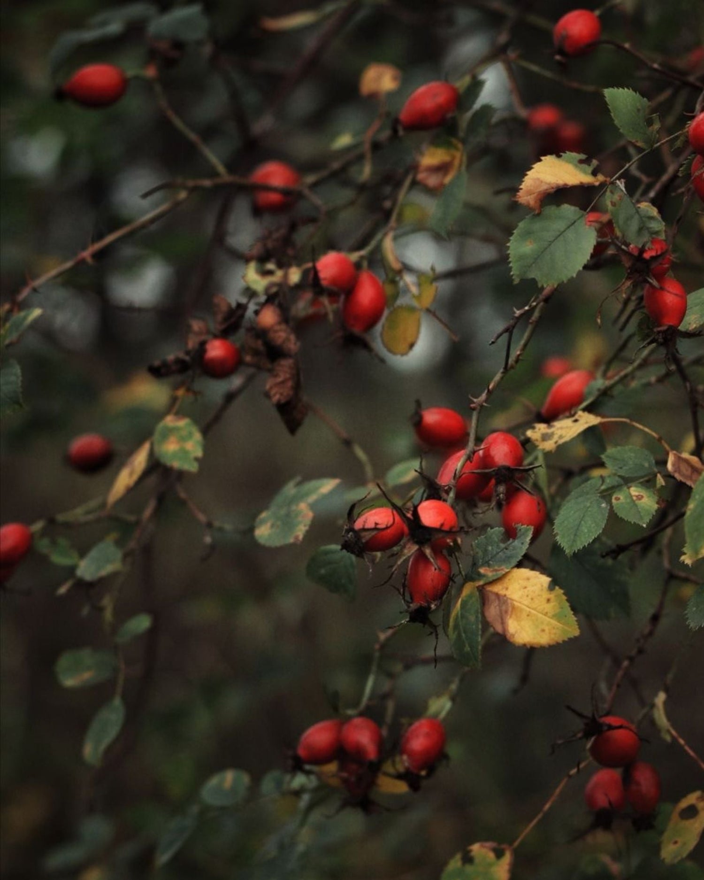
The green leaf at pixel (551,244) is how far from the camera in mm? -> 332
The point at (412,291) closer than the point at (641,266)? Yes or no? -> no
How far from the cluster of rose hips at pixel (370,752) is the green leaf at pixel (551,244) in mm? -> 144
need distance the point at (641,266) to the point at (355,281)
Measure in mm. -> 102
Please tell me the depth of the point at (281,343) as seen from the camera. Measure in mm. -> 394
